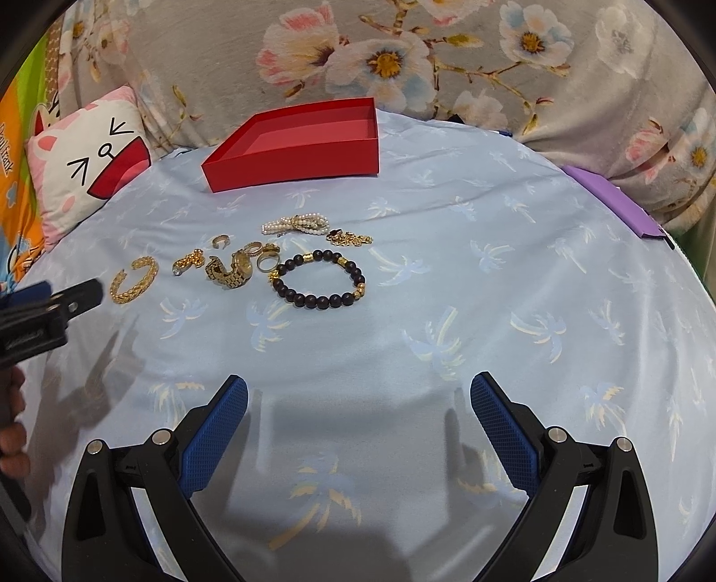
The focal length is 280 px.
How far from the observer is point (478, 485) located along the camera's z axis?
0.100 m

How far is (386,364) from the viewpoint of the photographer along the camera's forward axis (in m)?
0.150

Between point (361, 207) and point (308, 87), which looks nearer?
point (361, 207)

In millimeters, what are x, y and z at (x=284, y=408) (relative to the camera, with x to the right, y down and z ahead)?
(-39, 55, 132)

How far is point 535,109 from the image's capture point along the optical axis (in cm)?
39.8

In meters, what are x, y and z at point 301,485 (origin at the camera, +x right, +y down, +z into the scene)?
(-0.027, 0.084, 0.104)

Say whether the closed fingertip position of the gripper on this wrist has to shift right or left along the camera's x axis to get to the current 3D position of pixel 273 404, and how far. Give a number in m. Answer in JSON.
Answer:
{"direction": "left", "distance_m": 0.046}

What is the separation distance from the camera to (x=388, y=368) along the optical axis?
0.148 metres

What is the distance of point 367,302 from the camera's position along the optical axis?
18.3 centimetres

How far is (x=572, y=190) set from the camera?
35.3cm

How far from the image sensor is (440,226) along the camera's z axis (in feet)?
0.807

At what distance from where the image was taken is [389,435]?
0.122 meters

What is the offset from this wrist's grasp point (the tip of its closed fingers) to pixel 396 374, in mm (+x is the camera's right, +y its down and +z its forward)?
(19, 3, 16)

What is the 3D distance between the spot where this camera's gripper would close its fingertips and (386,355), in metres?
0.029

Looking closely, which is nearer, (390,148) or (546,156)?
(390,148)

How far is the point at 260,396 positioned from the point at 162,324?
0.351 ft

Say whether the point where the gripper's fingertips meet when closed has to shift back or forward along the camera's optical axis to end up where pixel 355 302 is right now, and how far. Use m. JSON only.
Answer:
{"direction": "forward", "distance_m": 0.054}

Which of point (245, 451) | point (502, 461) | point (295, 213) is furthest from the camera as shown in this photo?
point (295, 213)

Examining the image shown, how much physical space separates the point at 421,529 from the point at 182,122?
2.688 ft

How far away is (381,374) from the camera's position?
0.145 meters

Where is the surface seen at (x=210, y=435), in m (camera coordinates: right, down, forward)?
(-0.050, 0.045, 0.076)

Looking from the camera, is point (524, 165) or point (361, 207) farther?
point (524, 165)

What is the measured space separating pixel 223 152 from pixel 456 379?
43.9 cm

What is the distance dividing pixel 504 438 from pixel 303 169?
0.343 metres

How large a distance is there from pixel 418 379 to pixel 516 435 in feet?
0.246

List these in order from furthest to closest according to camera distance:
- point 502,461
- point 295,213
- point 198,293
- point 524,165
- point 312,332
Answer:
point 524,165
point 295,213
point 198,293
point 312,332
point 502,461

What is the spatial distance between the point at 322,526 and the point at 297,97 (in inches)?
26.19
